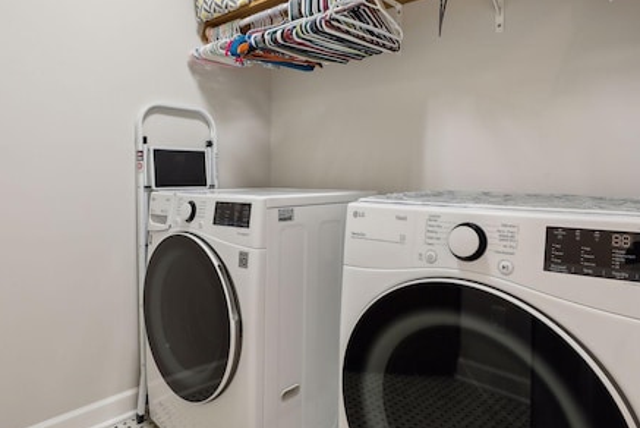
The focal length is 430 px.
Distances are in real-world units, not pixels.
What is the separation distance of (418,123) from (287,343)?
1.02 m

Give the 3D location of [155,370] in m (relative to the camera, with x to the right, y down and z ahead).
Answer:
(-0.63, 0.59, 1.62)

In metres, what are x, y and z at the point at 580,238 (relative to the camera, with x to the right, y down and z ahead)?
(0.44, 0.04, 0.80)

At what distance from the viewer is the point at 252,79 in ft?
7.30

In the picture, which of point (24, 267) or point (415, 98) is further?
point (415, 98)

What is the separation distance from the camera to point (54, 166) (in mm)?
1501

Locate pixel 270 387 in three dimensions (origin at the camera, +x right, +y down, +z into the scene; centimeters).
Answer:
(-16, 52, 133)

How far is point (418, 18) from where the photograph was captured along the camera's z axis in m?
1.79

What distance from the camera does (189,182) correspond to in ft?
6.19

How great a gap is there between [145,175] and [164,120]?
28cm

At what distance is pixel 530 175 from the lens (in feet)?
5.14

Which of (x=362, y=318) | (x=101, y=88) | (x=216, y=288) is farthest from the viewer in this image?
(x=101, y=88)

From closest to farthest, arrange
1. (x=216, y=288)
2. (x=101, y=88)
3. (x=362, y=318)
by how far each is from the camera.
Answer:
(x=362, y=318) < (x=216, y=288) < (x=101, y=88)

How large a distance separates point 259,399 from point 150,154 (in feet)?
3.44

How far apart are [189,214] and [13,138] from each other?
0.67 m

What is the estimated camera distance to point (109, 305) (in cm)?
170

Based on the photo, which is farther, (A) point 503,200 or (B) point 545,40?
(B) point 545,40

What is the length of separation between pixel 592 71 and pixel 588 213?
2.76 feet

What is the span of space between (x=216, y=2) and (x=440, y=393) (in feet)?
5.55

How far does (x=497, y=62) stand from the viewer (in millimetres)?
1602

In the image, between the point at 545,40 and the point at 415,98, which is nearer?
the point at 545,40

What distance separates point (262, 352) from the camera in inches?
50.8

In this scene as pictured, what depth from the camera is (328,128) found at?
6.90 ft
